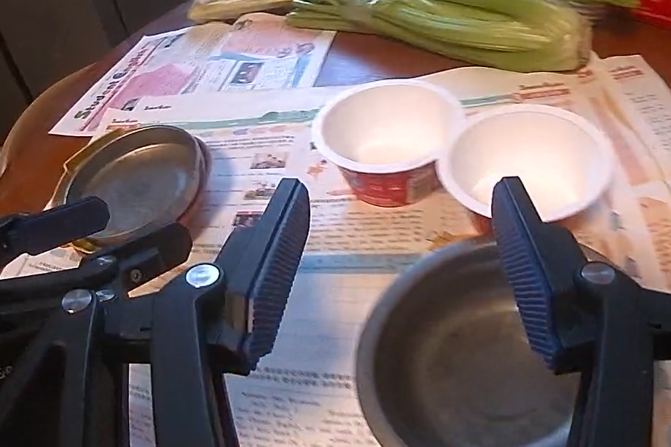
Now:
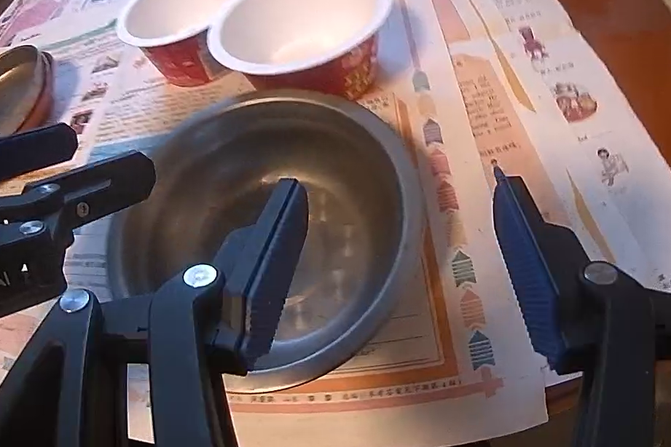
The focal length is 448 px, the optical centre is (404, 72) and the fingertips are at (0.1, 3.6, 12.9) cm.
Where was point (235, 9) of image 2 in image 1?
[456, 145]
